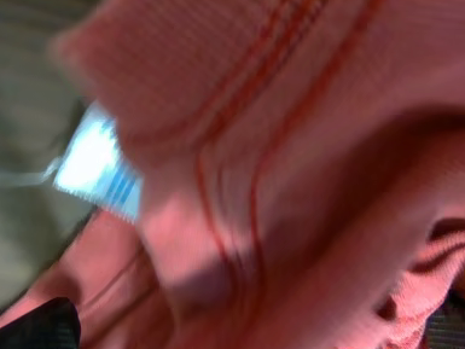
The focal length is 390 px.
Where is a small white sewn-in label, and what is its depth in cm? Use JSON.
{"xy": [97, 176], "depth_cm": 7.9}
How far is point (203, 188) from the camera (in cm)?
7.9
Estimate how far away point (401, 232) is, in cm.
7.5
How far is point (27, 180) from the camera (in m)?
0.080
